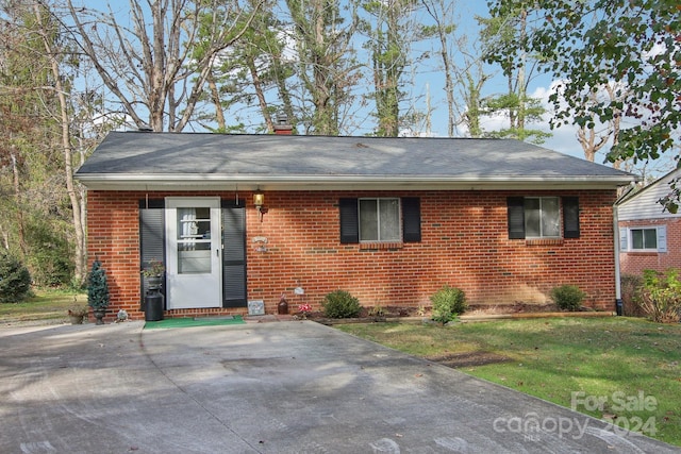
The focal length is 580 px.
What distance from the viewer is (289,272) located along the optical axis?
1059 cm

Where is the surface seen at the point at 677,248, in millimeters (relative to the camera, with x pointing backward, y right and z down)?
(-22297, 13025, 823)

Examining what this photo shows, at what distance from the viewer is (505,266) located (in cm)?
1154

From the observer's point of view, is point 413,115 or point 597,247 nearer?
point 597,247

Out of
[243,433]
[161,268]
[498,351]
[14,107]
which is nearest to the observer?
[243,433]

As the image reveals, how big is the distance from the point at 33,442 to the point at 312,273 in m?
7.02

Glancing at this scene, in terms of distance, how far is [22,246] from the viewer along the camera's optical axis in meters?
21.9

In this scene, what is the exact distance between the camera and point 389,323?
10.1m

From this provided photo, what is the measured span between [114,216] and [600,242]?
9.51 m

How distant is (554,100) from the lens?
305 inches

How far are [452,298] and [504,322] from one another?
1.01m

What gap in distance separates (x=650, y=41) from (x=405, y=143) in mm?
7222

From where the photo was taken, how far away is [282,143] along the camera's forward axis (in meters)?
13.0

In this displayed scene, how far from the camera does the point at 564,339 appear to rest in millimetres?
8359

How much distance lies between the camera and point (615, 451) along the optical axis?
12.4 ft

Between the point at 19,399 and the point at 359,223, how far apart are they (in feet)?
22.7

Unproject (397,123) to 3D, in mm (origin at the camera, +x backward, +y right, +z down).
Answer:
(-27484, 2714, -4921)

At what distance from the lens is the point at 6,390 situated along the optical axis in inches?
207

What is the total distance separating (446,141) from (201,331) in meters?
8.26

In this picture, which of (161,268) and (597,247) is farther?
(597,247)

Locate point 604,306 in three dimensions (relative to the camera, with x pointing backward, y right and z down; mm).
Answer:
(-11883, 5450, 1645)

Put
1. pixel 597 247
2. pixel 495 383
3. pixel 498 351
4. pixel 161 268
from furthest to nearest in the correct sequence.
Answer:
pixel 597 247 → pixel 161 268 → pixel 498 351 → pixel 495 383
